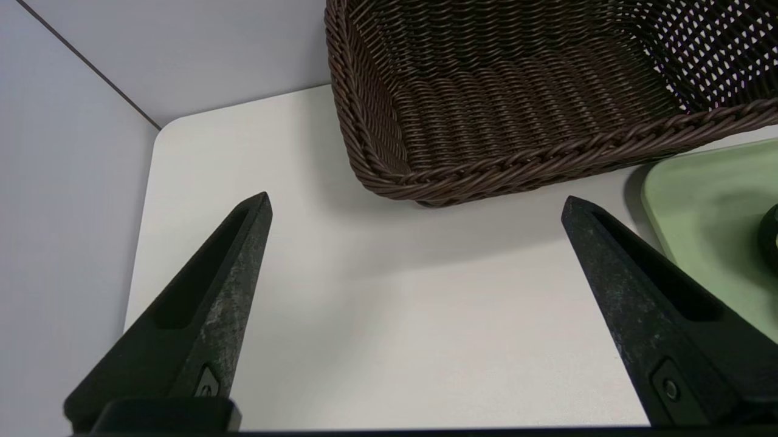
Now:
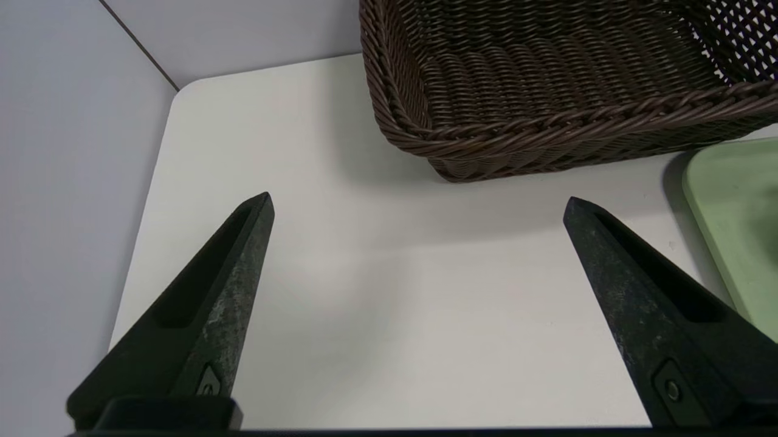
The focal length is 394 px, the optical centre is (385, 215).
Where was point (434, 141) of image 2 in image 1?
[407, 185]
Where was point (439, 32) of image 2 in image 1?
[407, 62]
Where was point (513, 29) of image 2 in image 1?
[478, 54]
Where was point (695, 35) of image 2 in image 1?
[646, 52]
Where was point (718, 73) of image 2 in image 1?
[669, 88]
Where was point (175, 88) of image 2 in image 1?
[156, 128]
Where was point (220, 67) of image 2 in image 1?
[200, 105]
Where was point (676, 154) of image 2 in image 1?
[635, 167]
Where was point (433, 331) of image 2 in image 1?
[421, 353]
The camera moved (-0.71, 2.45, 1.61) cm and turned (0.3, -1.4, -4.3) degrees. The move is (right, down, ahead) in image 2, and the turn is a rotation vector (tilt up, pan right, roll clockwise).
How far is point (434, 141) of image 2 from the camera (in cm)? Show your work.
Match in image 1: (407, 185)
Lens distortion: small
With the camera's turn undone = (407, 185) rotated by (-0.3, 1.4, 4.3) degrees = (419, 189)
Shift in y = 189 - 141 = 48 px
Pixels from centre = 189 - 215 = -26 px
Depth = (focal length * move down - pixels from centre * move ahead) / shift = (394 * 2.45 - (-26) * 1.61) / 48 = (965.3 - (-41.86)) / 48 = 1007.16 / 48 = 21.0 cm
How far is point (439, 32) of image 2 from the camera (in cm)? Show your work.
Match in image 1: (407, 62)
Lens distortion: small
With the camera's turn undone = (407, 62) rotated by (-0.3, 1.4, 4.3) degrees = (428, 67)
Shift in y = 67 - 32 = 35 px
Pixels from centre = 67 - 215 = -148 px
Depth = (focal length * move down - pixels from centre * move ahead) / shift = (394 * 2.45 - (-148) * 1.61) / 35 = (965.3 - (-238.28)) / 35 = 1203.58 / 35 = 34.4 cm
